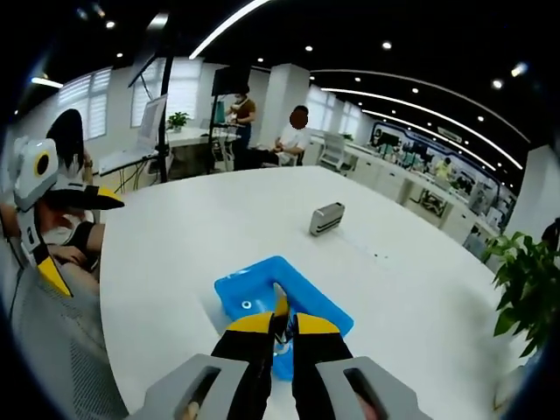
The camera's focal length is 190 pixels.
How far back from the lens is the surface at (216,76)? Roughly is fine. 1.4m
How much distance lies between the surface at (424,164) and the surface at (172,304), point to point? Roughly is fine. 5.2m
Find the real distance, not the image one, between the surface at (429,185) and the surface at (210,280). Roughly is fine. 2.8m
